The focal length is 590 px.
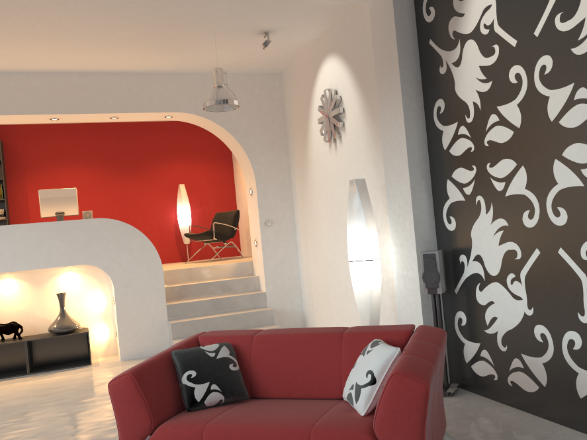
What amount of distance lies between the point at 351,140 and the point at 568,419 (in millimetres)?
3436

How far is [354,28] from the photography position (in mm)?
5866

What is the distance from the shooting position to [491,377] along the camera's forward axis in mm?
4285

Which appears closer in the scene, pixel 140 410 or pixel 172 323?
pixel 140 410

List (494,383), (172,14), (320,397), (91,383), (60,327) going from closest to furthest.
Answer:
1. (320,397)
2. (494,383)
3. (172,14)
4. (91,383)
5. (60,327)

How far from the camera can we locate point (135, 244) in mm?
7187

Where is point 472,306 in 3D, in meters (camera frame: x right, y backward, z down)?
(1.36, -4.43, 0.66)

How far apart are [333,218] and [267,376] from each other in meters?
3.33

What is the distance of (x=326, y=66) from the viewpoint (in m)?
6.56

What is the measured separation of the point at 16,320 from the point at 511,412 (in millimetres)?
5762

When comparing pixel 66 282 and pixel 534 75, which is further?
pixel 66 282

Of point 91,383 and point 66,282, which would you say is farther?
point 66,282

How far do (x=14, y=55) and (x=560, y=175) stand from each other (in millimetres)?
5514

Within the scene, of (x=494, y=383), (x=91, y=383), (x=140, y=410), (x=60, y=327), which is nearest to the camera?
(x=140, y=410)

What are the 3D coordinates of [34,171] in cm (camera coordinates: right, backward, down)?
(-423, -961, -79)

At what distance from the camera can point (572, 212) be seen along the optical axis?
3.47m

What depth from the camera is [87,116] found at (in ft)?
23.7

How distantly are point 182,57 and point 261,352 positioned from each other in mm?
4321

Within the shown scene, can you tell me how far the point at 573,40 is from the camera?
336 cm

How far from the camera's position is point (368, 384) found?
3.04 m

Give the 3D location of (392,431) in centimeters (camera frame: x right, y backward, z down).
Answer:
(46, -272, 98)

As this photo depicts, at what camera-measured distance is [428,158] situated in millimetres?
4818

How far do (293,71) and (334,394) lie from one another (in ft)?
16.5
